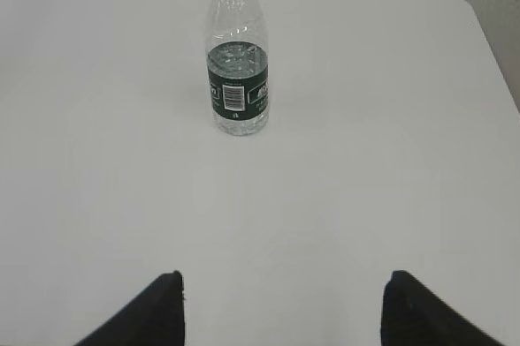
wrist-cam gripper alignment to the bottle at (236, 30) - 34 mm to the left, 47 mm up.
left/right shift for the dark green label - 35 mm to the left.
the bottle along-axis offset from the jaw tips - 319 mm.
